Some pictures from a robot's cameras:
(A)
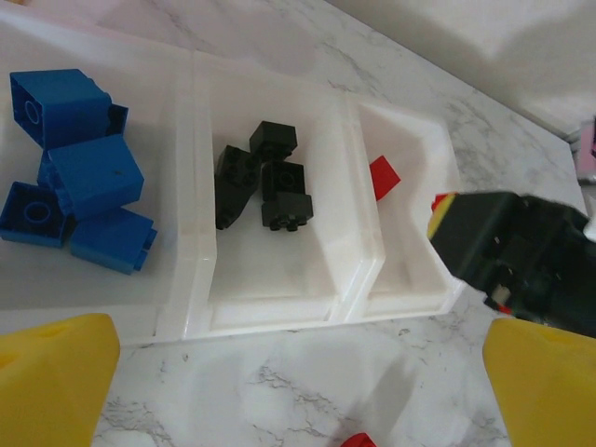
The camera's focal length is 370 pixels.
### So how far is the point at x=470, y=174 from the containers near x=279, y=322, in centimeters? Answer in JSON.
{"result_cm": 36.1}

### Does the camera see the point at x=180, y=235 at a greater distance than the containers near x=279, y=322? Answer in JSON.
{"result": false}

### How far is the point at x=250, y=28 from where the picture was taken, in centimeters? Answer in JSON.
{"result_cm": 38.2}

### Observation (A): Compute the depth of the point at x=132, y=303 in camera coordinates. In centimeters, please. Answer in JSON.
{"result_cm": 24.3}

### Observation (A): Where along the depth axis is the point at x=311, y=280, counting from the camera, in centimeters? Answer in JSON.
{"result_cm": 30.6}

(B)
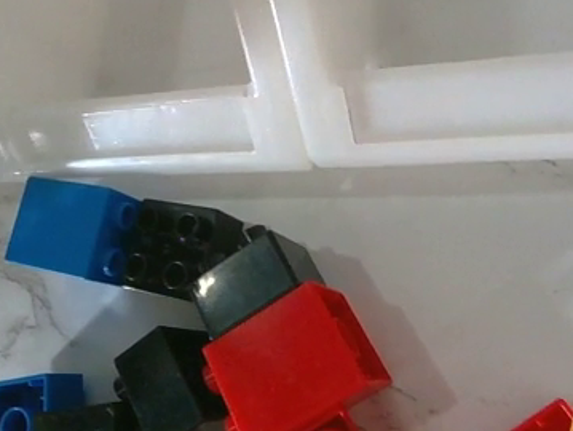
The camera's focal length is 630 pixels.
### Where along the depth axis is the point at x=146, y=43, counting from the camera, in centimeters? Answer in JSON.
{"result_cm": 25.5}

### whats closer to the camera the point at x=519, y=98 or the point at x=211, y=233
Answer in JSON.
{"result": "point at x=519, y=98"}

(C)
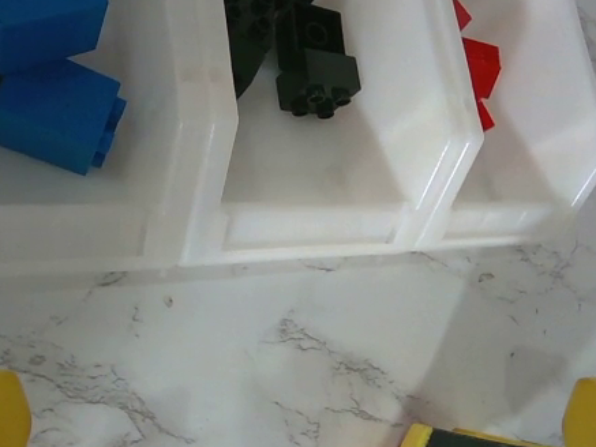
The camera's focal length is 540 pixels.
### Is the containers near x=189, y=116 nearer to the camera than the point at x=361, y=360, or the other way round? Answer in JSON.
{"result": "containers near x=189, y=116"}

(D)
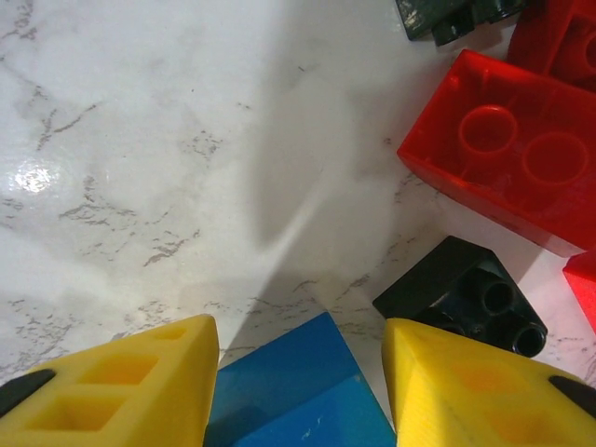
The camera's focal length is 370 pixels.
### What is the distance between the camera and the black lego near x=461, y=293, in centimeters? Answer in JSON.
{"result_cm": 9.1}

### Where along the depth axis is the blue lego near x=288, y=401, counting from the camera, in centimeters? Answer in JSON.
{"result_cm": 8.3}

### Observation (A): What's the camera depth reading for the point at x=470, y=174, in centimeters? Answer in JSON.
{"result_cm": 48.4}

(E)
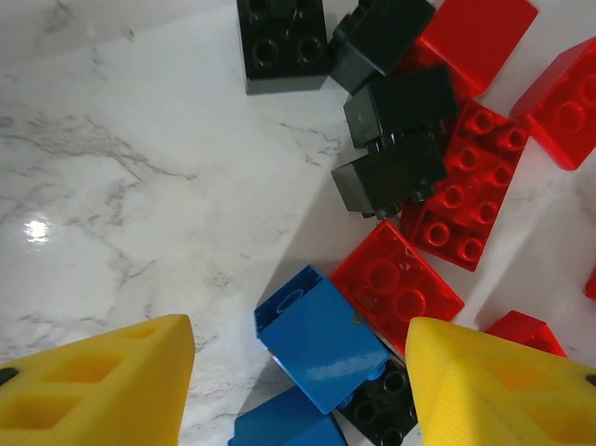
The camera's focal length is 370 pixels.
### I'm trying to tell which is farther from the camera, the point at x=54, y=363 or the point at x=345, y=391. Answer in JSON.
{"result": "point at x=345, y=391"}

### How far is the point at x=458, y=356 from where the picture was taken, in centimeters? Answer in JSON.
{"result_cm": 7.0}

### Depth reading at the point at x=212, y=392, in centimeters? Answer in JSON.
{"result_cm": 15.2}

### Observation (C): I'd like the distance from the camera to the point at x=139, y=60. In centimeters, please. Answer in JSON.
{"result_cm": 20.8}

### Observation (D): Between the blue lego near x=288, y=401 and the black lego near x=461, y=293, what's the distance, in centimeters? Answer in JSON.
{"result_cm": 5.0}

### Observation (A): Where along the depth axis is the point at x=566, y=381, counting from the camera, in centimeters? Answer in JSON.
{"result_cm": 6.7}

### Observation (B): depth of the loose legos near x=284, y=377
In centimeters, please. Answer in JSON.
{"result_cm": 17.2}

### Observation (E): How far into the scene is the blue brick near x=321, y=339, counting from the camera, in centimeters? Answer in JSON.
{"result_cm": 12.6}

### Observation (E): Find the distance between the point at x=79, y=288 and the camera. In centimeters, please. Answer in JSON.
{"result_cm": 14.3}

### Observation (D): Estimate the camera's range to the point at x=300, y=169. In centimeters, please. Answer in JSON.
{"result_cm": 9.9}

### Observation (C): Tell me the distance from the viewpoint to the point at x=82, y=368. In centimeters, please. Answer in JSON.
{"result_cm": 21.1}

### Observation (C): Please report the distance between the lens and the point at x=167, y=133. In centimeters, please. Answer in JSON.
{"result_cm": 17.9}

